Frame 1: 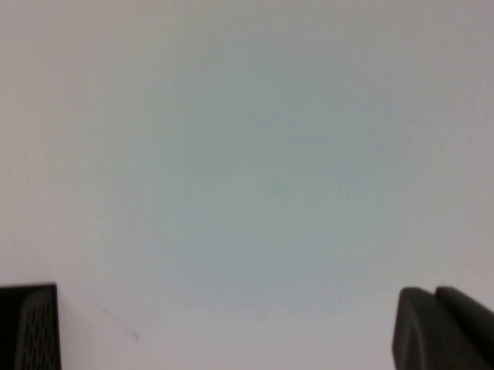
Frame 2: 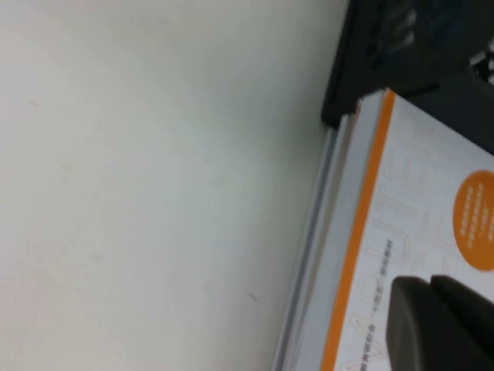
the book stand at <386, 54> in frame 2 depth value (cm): 24
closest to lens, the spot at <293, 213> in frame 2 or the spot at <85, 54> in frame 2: spot at <85, 54> in frame 2
